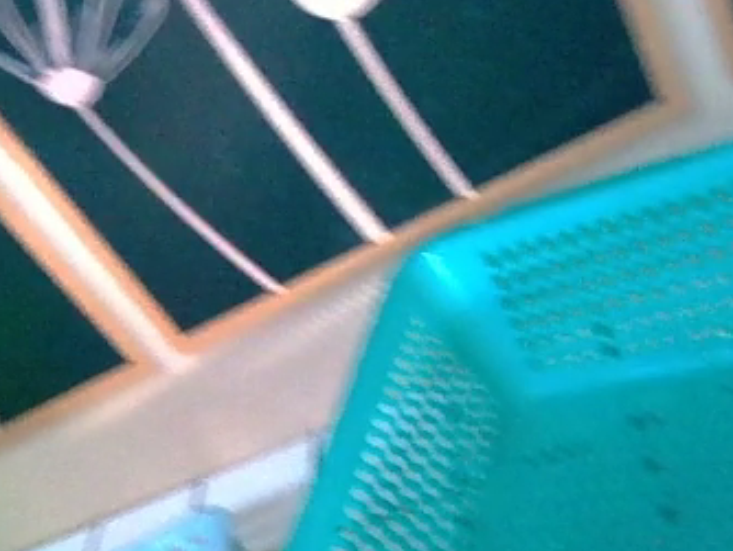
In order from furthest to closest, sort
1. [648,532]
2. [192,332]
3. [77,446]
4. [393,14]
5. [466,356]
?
[77,446] → [192,332] → [466,356] → [393,14] → [648,532]

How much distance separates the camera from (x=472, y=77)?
46.6 cm

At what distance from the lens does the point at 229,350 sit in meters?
0.558

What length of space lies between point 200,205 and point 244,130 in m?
0.053

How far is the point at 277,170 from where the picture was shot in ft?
1.615

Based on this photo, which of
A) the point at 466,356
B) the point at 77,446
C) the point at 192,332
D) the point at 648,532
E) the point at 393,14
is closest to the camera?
the point at 648,532

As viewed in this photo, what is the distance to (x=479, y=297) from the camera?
490 millimetres

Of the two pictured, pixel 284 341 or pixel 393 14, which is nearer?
pixel 393 14

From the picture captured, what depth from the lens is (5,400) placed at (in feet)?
1.911

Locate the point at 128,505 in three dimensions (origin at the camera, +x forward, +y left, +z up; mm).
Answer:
(636, 182, -176)

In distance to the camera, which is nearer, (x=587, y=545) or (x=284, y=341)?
(x=587, y=545)

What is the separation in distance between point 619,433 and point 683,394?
37 millimetres

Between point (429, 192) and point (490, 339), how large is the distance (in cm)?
8.9

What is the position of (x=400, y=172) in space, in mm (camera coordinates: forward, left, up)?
(494, -18, 56)

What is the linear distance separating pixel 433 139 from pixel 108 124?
177mm

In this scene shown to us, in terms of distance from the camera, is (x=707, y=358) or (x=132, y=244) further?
(x=132, y=244)

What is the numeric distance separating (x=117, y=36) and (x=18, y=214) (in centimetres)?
12.8

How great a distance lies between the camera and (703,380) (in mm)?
455

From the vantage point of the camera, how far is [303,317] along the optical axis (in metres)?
0.544

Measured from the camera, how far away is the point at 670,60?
0.463m

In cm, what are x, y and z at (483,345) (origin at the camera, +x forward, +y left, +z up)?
(49.5, -6.5, -4.0)

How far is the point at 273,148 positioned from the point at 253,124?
17mm

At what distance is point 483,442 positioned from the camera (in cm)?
46.9
